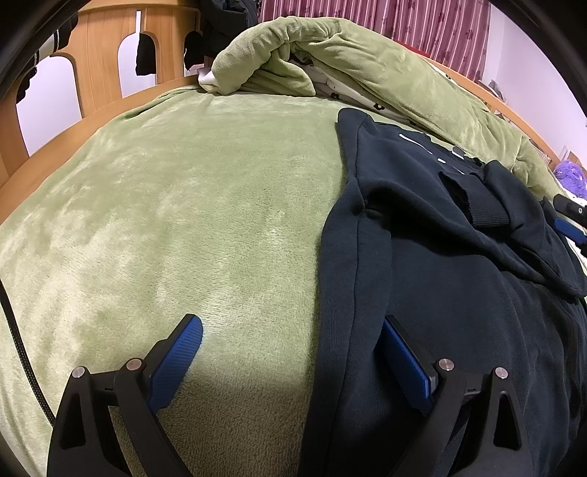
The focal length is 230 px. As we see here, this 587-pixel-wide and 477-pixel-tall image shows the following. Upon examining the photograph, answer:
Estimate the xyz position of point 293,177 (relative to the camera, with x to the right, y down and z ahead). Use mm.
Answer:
(3, -67, 188)

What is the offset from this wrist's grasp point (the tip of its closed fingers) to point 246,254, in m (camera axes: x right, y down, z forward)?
(-0.025, -0.035, 0.000)

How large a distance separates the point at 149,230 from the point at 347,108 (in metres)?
0.315

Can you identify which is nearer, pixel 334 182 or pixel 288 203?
pixel 288 203

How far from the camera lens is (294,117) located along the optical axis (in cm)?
31.1

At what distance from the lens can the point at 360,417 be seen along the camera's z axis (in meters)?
0.072

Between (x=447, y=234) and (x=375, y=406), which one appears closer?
(x=375, y=406)

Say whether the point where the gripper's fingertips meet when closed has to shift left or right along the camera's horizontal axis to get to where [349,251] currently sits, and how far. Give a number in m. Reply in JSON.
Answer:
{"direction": "right", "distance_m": 0.034}

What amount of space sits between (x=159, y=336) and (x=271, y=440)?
0.071m

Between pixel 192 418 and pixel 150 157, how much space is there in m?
0.256

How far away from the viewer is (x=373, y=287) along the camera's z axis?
11.1 centimetres

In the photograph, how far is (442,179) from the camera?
0.200 m

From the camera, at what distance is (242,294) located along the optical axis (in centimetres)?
11.3

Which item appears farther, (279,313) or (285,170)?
(285,170)

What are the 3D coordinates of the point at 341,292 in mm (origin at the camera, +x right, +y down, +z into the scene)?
(25, 18, 107)

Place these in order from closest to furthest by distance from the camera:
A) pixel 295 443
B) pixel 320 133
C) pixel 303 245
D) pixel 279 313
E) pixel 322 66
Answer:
pixel 295 443, pixel 279 313, pixel 303 245, pixel 320 133, pixel 322 66

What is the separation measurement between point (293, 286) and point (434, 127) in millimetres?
553

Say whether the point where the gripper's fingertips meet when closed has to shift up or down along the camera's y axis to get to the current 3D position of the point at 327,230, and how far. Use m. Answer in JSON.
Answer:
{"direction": "up", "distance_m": 0.049}

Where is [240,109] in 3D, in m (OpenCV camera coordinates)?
(-0.090, -0.261, 0.336)

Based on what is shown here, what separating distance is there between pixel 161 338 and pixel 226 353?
0.111 ft

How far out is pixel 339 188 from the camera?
18.4cm

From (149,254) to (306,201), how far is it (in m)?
0.117

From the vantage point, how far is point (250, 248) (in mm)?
133

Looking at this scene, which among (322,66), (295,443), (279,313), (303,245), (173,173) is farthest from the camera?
(322,66)

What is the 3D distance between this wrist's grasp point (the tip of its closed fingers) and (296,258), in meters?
0.033

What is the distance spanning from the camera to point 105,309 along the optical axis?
9.4cm

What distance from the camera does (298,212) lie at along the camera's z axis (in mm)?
158
